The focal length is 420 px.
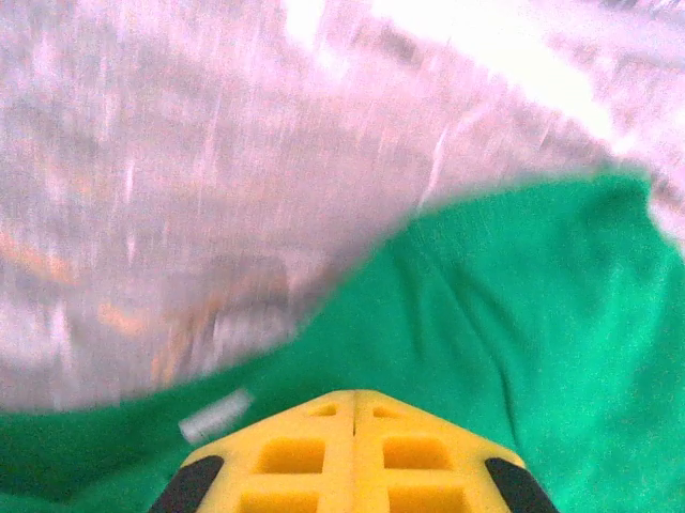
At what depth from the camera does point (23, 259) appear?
0.098 m

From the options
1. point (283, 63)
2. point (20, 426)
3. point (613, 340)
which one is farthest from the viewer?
point (613, 340)

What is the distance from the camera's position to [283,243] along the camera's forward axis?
115 millimetres

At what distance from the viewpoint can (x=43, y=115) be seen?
102mm

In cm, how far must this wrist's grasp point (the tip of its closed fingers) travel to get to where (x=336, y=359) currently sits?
2.6

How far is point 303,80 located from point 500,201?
7.2 cm

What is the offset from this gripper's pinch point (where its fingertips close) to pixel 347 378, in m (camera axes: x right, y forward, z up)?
(-0.001, 0.025, 0.001)

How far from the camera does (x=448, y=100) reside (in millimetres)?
133

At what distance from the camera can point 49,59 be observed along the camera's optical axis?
0.340 feet

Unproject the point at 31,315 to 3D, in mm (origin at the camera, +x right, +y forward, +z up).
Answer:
(-75, 98, -14)

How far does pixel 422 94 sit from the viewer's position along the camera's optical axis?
0.130 m

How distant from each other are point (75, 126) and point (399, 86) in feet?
0.295

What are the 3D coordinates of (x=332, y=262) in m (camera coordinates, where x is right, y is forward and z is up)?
(-0.004, 0.118, -0.001)

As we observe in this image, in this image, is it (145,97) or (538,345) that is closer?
(145,97)

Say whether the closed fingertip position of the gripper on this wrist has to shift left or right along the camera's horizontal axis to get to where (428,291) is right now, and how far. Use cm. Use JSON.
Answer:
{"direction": "right", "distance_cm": 2.3}

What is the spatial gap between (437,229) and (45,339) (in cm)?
10.8

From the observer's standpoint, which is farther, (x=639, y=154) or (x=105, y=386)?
(x=639, y=154)

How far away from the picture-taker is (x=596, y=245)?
0.146m

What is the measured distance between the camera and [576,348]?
0.141m

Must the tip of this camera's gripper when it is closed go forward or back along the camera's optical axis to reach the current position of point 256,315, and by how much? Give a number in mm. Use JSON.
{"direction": "forward", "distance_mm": 18}

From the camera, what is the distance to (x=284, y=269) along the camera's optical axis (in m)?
0.114

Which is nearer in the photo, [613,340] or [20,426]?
[20,426]

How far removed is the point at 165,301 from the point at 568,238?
12.9 centimetres

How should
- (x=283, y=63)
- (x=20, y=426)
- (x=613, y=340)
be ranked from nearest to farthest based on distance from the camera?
(x=20, y=426)
(x=283, y=63)
(x=613, y=340)

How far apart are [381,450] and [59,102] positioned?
0.110 metres

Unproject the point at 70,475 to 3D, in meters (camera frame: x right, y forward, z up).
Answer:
(-0.066, 0.099, -0.052)

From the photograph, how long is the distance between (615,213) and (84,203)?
168 millimetres
